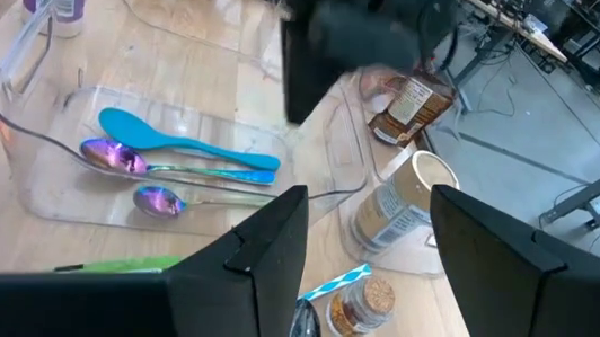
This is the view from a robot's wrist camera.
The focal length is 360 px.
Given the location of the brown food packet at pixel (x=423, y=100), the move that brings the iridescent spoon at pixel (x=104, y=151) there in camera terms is 31.9 centimetres right, 6.2 centimetres up and 19.8 centimetres forward.
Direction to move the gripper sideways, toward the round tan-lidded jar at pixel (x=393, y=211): right.
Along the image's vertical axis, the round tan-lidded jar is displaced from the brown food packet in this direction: down.
